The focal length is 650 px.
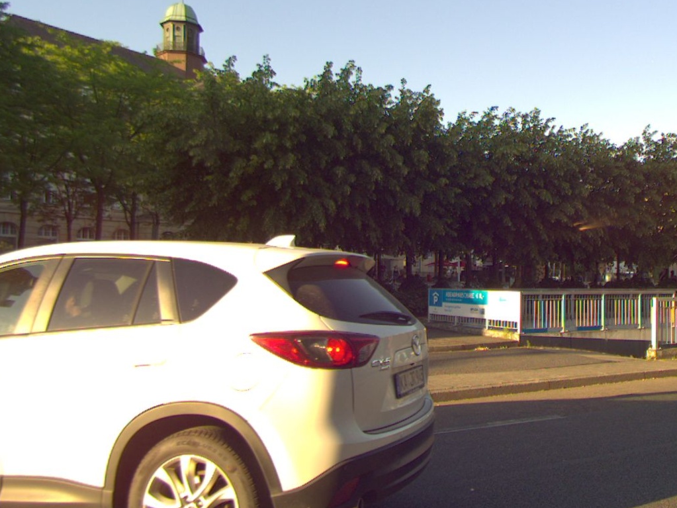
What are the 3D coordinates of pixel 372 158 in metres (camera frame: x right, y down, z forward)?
(1.07, -2.83, 20.21)

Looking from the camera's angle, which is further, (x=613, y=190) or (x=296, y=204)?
(x=613, y=190)

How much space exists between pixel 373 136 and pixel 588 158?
34.7 ft

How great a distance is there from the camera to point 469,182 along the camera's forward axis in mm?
22506

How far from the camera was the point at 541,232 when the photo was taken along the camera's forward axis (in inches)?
933

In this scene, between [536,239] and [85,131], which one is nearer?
[536,239]

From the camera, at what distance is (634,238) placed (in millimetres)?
26523

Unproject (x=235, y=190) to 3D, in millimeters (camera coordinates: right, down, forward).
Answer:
(-2769, -1679, 18589)

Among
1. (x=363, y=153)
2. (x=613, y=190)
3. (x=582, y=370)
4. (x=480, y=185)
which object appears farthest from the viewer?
(x=613, y=190)

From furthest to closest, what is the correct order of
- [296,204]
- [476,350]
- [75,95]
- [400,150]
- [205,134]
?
[75,95] > [400,150] > [296,204] > [205,134] > [476,350]

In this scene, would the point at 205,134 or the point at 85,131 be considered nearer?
the point at 205,134

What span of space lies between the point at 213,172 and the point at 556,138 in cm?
1404

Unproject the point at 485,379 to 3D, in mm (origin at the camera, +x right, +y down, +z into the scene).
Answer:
(2048, 1684, 8880)

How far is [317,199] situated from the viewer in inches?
740

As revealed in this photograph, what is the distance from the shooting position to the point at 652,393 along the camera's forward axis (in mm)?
8135

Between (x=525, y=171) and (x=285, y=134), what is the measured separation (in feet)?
34.0

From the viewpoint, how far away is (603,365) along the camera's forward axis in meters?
9.91

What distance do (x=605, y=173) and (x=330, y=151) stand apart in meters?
13.1

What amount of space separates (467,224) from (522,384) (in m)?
16.0

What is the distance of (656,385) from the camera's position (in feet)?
28.3

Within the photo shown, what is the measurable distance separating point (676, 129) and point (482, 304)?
58.4 feet

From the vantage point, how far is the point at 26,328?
3.70 meters

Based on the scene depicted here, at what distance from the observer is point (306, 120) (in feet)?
61.5
